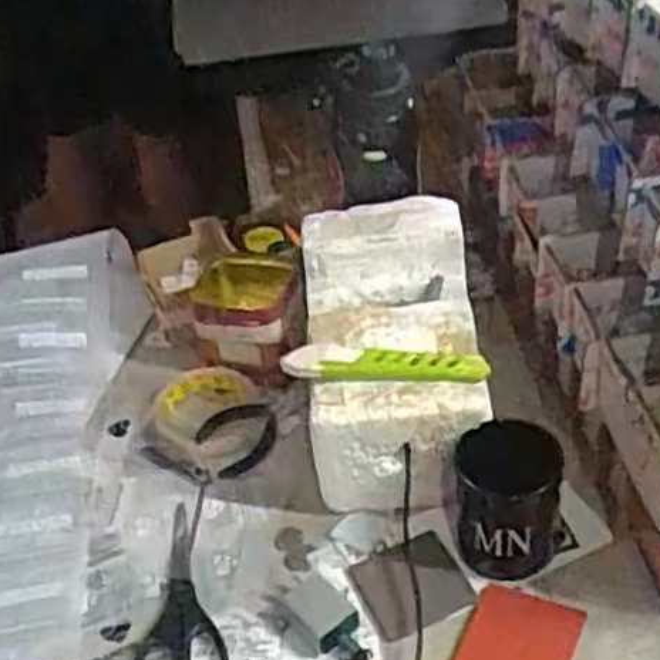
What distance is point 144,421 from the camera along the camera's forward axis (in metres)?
0.940

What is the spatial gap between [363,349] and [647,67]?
321mm

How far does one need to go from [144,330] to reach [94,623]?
1.027 ft

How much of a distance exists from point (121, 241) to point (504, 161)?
42.3 centimetres

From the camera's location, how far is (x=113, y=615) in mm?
780

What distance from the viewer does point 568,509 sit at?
780 millimetres

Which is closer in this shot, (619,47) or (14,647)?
(14,647)

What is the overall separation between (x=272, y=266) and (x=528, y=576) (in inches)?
16.15

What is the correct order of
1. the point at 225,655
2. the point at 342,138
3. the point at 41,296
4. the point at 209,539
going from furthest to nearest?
the point at 41,296 → the point at 342,138 → the point at 209,539 → the point at 225,655

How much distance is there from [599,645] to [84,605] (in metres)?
0.399

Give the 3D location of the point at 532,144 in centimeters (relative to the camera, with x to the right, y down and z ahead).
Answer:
(20.2, -18.5, 98.9)

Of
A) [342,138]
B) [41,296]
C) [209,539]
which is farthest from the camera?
[41,296]

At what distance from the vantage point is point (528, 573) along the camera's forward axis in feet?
2.503

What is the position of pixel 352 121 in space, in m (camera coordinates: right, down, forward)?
(0.020, -0.185, 0.892)

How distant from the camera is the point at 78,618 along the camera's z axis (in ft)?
2.563

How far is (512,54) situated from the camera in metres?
1.038

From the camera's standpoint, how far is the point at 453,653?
2.319 feet

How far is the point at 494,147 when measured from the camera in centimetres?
100.1

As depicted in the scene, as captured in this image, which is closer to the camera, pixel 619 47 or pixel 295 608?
pixel 295 608

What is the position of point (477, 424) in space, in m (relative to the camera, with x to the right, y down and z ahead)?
(0.114, 0.073, 0.760)

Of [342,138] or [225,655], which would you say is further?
[342,138]

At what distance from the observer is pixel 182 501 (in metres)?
0.869

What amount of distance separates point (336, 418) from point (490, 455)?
12.1cm
